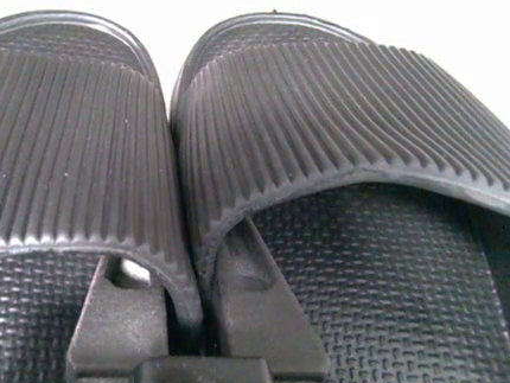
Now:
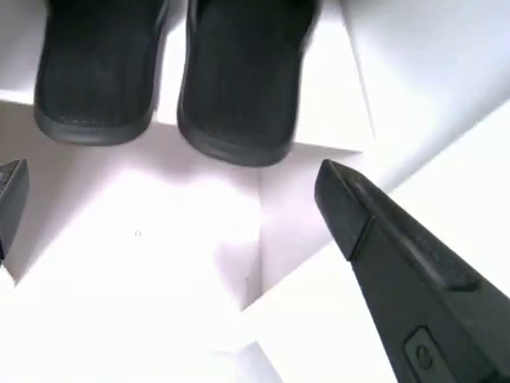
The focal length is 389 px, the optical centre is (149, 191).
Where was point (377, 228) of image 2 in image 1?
on the gripper
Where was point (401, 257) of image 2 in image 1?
on the gripper
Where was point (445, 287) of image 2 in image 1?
on the gripper
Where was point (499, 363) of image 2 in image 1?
on the gripper
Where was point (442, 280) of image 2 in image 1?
on the gripper
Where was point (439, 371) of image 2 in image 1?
on the gripper
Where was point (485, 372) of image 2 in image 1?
on the gripper
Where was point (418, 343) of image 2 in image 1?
on the gripper
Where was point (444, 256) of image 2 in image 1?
on the gripper
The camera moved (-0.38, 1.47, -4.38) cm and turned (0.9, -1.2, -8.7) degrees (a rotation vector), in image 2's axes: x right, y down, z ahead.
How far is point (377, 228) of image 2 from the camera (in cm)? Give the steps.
Same point in image 1: it moves with the camera, so can't triangulate
Estimated depth ≈ 9.4 cm
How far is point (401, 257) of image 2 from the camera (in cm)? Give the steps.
Same point in image 1: it moves with the camera, so can't triangulate
Estimated depth ≈ 8.4 cm
